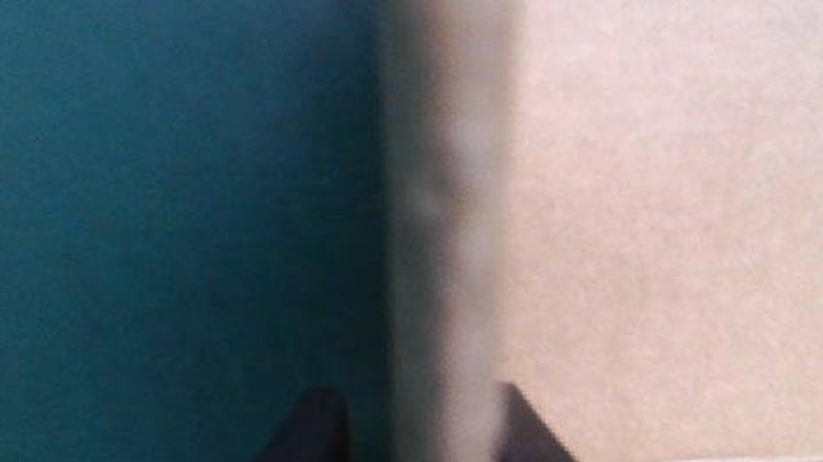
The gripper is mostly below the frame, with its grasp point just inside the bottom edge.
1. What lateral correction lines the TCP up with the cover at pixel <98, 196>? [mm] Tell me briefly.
It comes to 58mm to the left.
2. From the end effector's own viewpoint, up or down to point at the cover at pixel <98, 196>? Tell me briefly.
Move up in the image.
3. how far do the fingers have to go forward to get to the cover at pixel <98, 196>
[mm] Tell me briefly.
About 52mm.
